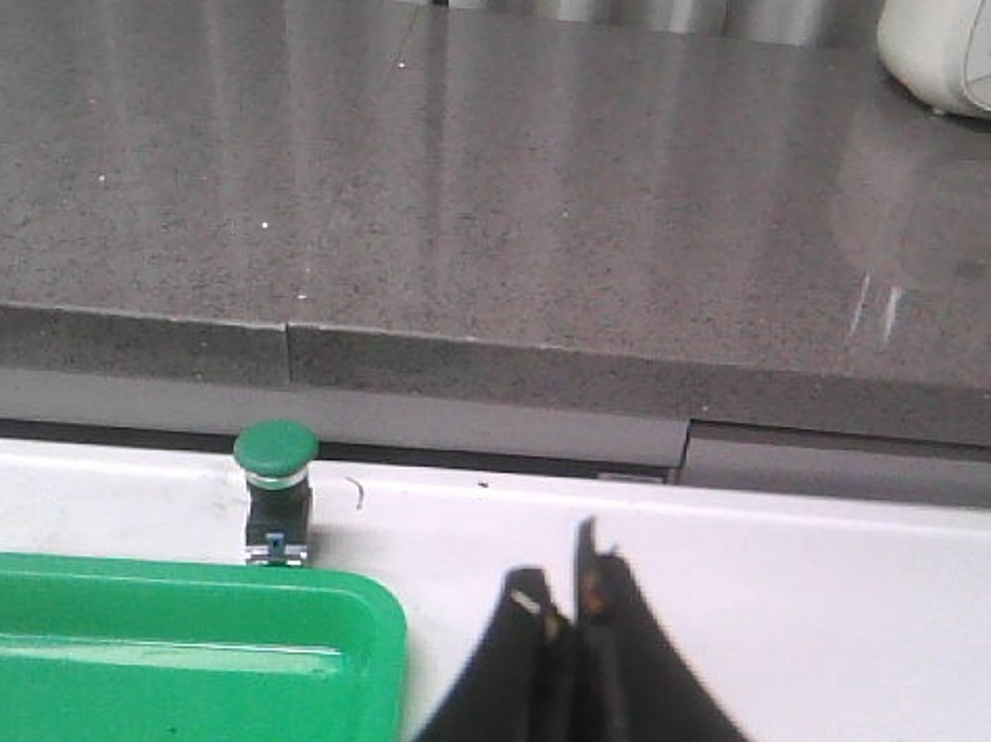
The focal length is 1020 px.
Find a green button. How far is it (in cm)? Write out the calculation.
Pixel: (272, 449)
Edge pixels: (234, 448), (316, 448)
Size in the image = 316 - 234 = 82 px
Real size ~ 3.7 cm
Depth = focal length * real size / size in the image = 1020 * 3.7 / 82 = 46.0 cm
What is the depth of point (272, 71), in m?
0.84
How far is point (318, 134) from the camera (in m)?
0.75
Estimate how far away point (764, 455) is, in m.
0.61
